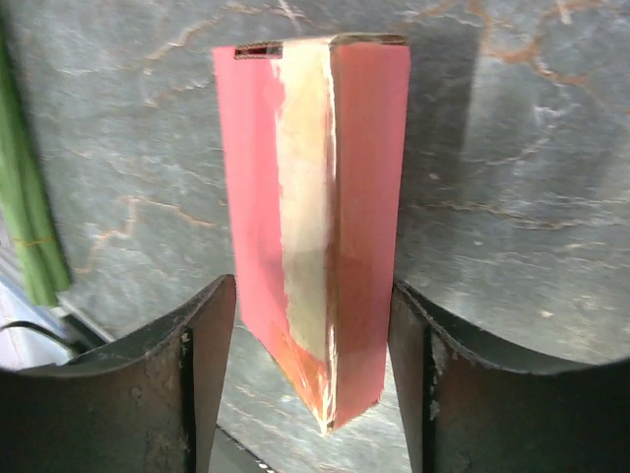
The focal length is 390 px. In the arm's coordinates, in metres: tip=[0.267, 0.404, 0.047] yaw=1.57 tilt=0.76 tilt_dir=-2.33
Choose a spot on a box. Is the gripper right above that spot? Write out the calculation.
Box: at (313, 107)
Going straight down, the gripper lands at: (307, 284)
Gap right in the picture ≈ 0.018 m
Gap up in the picture ≈ 0.066 m
Picture right, in the arm's axes = (cos(yaw), sin(yaw)) = (cos(1.57), sin(1.57)) = (0.001, 1.000)
Picture up, in the arm's axes = (-sin(yaw), cos(yaw)) = (-1.000, 0.001)
Move = gap right · picture right + gap up · picture up = 0.018 · (0.001, 1.000) + 0.066 · (-1.000, 0.001) = (-0.066, 0.018) m
Goal = tip + move = (0.267, 0.404) + (-0.066, 0.018) = (0.201, 0.422) m
Length of the move = √((-0.066)² + 0.018²) = 0.068 m
Lined up (within 0.02 m)? 0.068 ≥ 0.02, so no
